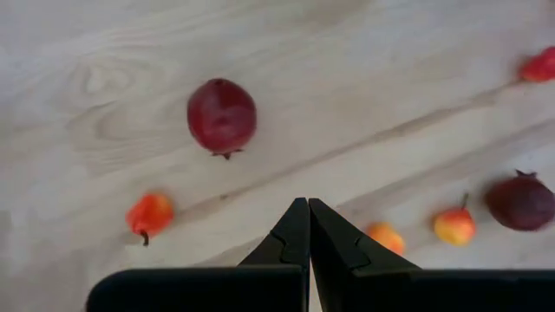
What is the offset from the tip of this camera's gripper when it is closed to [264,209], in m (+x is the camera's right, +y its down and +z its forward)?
(-0.023, 0.023, 0.125)

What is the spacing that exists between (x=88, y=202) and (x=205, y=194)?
0.277 ft

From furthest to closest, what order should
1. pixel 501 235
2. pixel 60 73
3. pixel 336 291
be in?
pixel 501 235 > pixel 60 73 > pixel 336 291

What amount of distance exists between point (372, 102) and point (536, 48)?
170 mm

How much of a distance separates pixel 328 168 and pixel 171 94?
13.7 cm

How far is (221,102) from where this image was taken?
0.171m

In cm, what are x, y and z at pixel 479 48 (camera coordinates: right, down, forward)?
(17.8, -9.8, 24.7)

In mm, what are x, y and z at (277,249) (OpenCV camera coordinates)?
(-1, 21, 66)

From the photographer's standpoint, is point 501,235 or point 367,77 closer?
point 367,77

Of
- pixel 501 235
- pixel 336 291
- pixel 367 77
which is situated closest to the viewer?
pixel 336 291

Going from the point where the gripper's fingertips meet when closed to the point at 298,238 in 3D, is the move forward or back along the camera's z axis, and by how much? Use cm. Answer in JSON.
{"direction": "back", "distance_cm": 3.8}

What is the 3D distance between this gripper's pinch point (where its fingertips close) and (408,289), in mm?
73

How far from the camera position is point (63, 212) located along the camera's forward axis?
0.671 feet

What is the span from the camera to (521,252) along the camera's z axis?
307 millimetres

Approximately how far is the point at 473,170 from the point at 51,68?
360 millimetres

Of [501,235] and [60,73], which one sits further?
[501,235]

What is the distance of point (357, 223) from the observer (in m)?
0.255

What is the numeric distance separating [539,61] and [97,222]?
15.15 inches

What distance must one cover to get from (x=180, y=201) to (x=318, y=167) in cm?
11.5

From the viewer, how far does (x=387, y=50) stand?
0.758ft

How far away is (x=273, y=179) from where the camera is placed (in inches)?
9.10

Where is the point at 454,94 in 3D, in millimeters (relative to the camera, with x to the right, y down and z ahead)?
(158, -58, 251)

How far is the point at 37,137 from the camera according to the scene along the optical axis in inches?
7.56

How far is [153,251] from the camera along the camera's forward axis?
0.223 metres

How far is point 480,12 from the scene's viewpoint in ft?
0.788

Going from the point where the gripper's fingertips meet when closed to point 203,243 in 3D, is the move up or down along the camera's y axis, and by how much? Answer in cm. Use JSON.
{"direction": "down", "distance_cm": 5.0}

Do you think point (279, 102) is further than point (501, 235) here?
No
